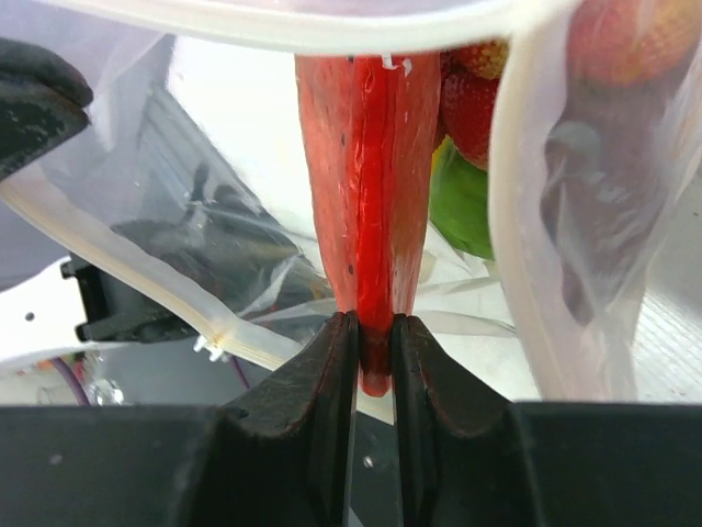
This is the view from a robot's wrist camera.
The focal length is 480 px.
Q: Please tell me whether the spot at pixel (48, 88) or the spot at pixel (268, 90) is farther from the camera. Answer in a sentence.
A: Checking the spot at pixel (48, 88) against the spot at pixel (268, 90), the farther from the camera turns out to be the spot at pixel (268, 90).
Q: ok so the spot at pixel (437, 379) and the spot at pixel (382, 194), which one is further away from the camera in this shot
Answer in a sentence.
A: Comparing the spot at pixel (382, 194) and the spot at pixel (437, 379), the more distant object is the spot at pixel (382, 194).
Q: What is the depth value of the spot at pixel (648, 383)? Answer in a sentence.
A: The spot at pixel (648, 383) lies at roughly 22.8 centimeters from the camera.
